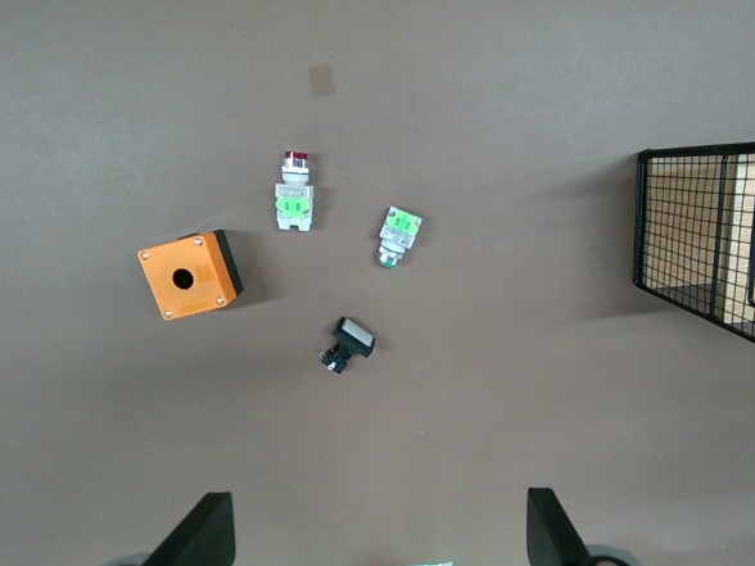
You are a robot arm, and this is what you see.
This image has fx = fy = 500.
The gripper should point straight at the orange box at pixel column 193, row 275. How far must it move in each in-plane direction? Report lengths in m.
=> left by 0.221m, up by 0.071m
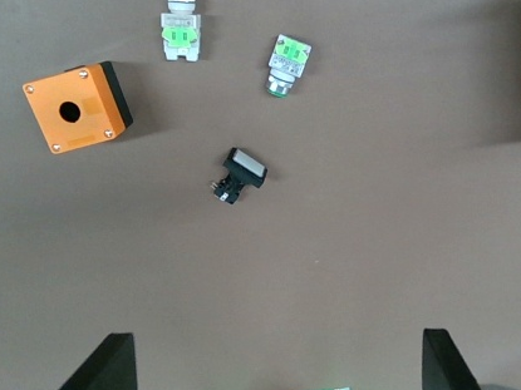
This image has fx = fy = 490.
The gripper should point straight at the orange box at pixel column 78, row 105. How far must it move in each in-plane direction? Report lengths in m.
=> left by 0.230m, up by 0.087m
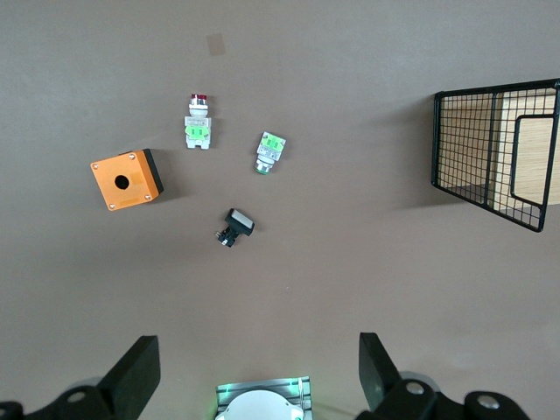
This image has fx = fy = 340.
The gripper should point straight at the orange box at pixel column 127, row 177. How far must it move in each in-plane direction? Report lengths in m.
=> left by 0.224m, up by 0.087m
